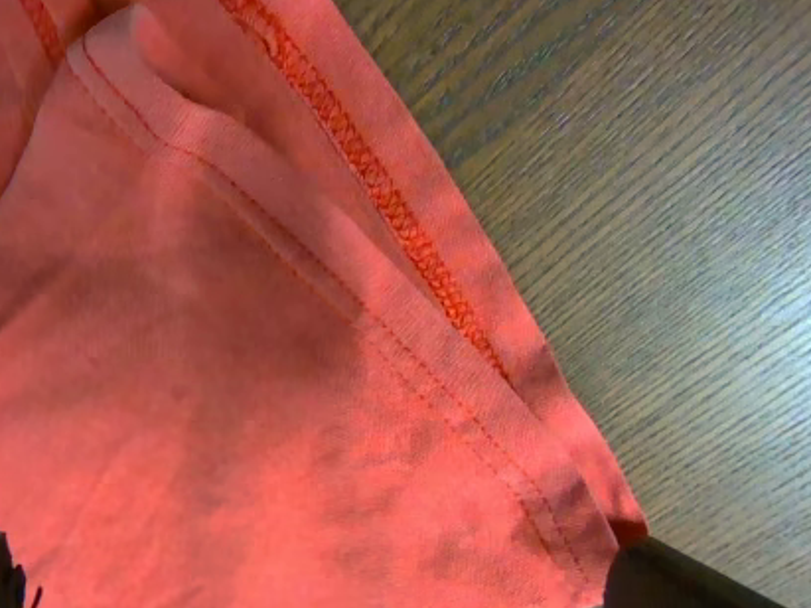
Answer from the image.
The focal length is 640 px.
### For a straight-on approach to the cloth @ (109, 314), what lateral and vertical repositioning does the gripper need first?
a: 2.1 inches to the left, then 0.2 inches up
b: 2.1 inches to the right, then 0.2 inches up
a

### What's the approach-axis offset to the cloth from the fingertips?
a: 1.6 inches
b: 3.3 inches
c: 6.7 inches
b

